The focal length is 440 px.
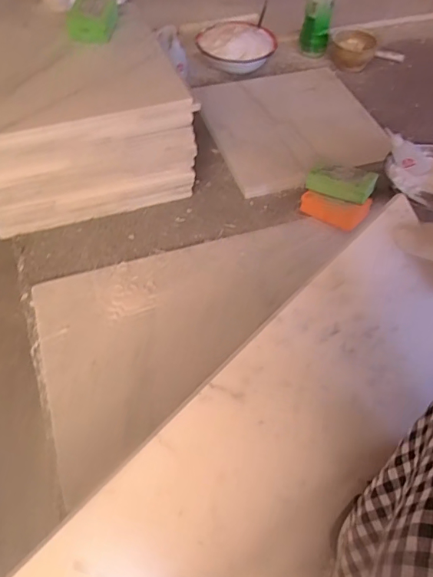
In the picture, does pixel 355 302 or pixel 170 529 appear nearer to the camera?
pixel 170 529

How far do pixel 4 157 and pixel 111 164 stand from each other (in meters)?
0.14

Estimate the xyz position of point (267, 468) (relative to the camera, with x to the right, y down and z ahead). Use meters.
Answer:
(0.051, 0.181, 0.429)

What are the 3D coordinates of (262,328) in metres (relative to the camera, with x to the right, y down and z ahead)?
(0.044, 0.038, 0.407)

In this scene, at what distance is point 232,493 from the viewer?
1.357 feet

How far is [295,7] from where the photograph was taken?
1.15 metres

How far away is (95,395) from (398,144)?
57.8cm

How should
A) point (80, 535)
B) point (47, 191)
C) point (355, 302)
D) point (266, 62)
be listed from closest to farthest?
point (80, 535)
point (355, 302)
point (47, 191)
point (266, 62)

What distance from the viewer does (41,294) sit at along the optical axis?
1.974ft

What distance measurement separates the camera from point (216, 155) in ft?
2.58

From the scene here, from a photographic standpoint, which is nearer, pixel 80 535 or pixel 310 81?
pixel 80 535

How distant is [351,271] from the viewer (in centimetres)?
43.6

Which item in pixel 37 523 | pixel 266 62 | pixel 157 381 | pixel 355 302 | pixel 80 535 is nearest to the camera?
pixel 80 535

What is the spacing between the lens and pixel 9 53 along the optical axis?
668 millimetres

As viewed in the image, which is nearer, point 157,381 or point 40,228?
point 157,381

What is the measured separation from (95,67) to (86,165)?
0.565ft

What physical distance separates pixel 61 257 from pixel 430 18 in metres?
1.11

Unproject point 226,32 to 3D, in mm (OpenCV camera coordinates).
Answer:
(21, -529, 934)

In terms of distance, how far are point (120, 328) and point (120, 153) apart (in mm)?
247

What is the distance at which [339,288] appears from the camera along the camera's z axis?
1.430 ft

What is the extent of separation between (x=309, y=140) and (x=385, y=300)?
42.7cm

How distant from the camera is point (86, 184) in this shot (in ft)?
2.11

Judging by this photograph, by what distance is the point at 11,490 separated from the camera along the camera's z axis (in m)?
1.23
